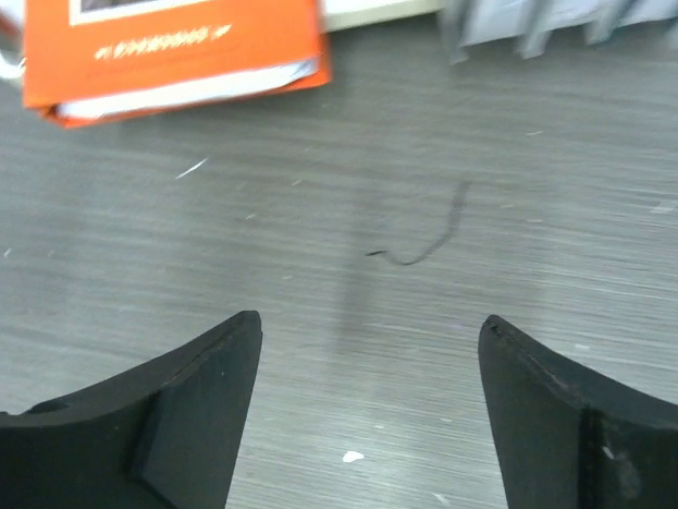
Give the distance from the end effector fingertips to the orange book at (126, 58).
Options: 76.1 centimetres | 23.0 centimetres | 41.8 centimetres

23.0 centimetres

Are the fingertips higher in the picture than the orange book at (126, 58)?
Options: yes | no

no

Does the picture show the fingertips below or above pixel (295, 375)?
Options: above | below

above

